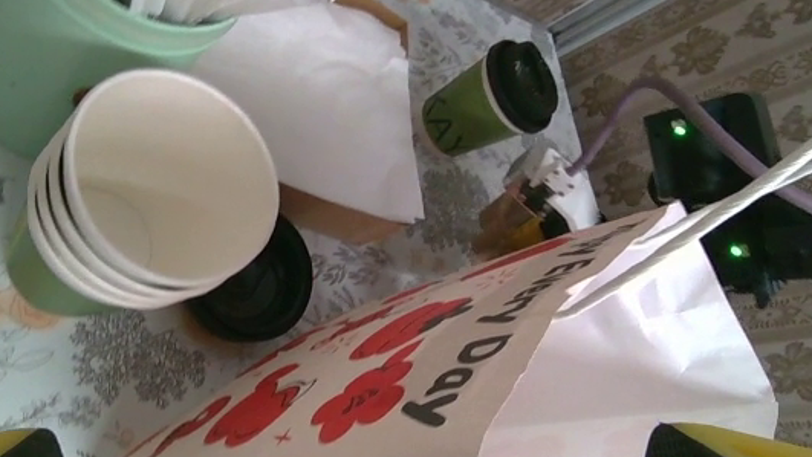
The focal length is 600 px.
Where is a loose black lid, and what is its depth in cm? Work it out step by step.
Pixel: (253, 285)
Edge pixels: (218, 336), (307, 251)
Apparent size = sqrt((307 - 218)**2 + (336 - 251)**2) = 123 px
True size ~ 8.5 cm
Depth = focal length * true size / apparent size = 600 * 8.5 / 123 = 41.5 cm
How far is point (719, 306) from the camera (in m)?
0.286
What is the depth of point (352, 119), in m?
0.473
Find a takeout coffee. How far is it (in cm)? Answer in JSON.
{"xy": [494, 98], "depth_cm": 51.6}
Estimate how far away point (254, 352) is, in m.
0.411
